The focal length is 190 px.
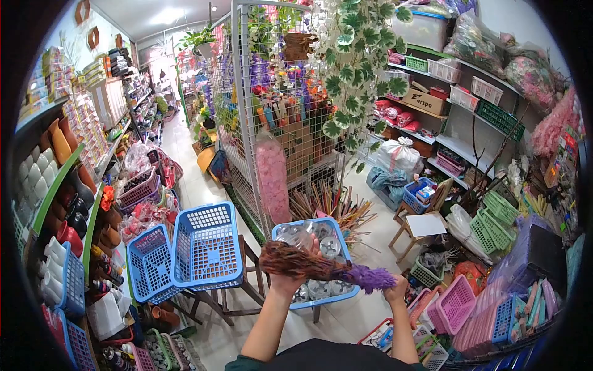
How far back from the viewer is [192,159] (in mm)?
3031

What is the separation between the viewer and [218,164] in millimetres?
1688

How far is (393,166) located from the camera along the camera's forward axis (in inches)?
80.11

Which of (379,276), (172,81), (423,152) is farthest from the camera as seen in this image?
(172,81)

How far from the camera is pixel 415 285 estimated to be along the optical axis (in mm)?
1202

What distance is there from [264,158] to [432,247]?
59.69 inches

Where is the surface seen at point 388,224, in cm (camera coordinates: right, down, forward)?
(94.0, 43.0, 183.6)

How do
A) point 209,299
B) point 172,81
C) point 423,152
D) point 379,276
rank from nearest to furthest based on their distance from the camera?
point 379,276 → point 209,299 → point 423,152 → point 172,81

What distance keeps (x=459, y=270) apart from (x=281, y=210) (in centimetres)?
152.3

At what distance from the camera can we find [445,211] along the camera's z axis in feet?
5.25

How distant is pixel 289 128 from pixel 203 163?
69.54 inches

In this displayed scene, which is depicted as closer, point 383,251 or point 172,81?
point 383,251

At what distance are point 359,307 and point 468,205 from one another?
5.637 feet

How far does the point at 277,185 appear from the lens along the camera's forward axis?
39.15 inches

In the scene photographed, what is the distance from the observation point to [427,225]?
1247mm

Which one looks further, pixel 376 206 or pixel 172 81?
pixel 172 81

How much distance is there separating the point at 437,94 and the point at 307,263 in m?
2.26

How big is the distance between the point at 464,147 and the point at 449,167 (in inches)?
12.35

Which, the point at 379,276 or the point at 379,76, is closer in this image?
the point at 379,276

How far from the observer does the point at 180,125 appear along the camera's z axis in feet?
14.19

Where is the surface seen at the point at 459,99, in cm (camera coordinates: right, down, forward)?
(157.4, -83.6, 123.2)

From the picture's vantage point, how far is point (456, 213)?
116.9 cm

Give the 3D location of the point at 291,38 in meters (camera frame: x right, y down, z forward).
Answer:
(-0.042, -0.658, 0.673)
